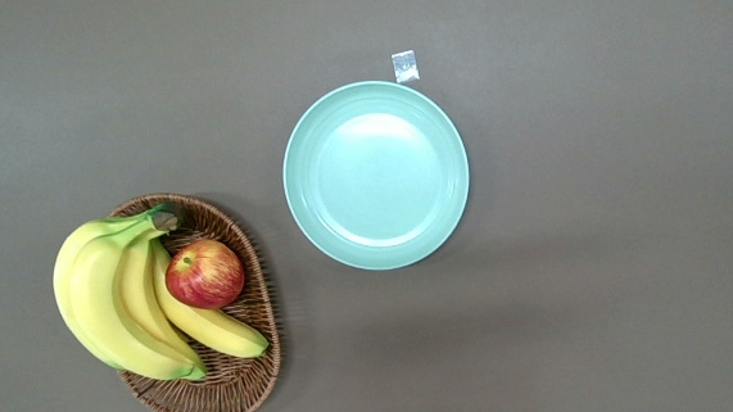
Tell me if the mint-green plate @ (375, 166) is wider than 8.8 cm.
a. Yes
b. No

a

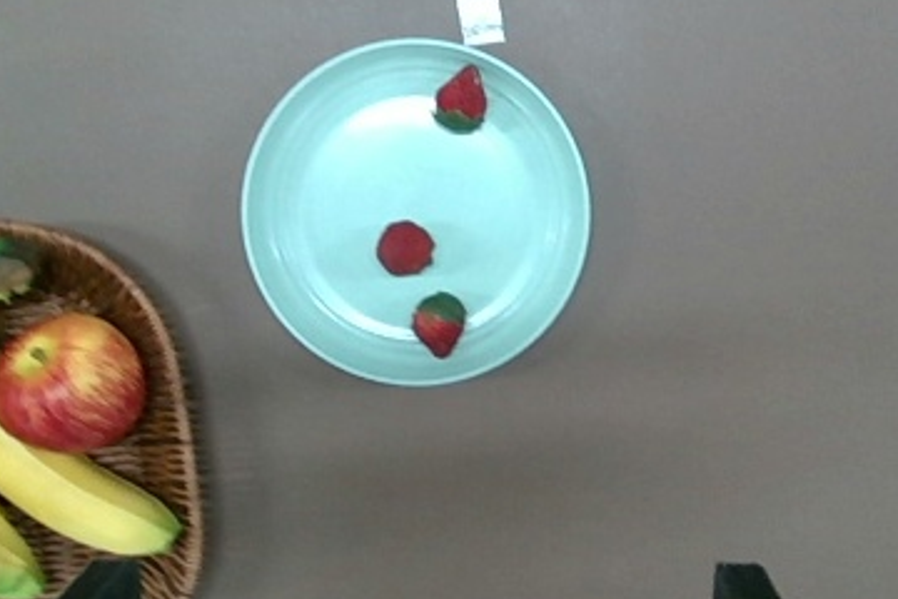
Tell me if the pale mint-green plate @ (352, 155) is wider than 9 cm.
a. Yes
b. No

a

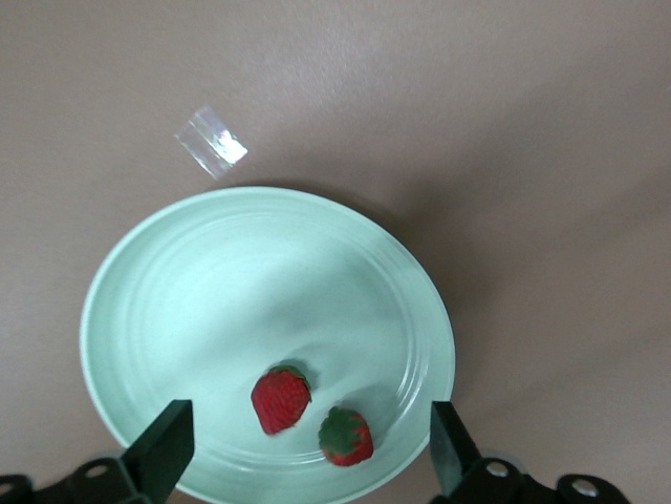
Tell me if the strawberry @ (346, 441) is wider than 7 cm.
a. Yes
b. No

b

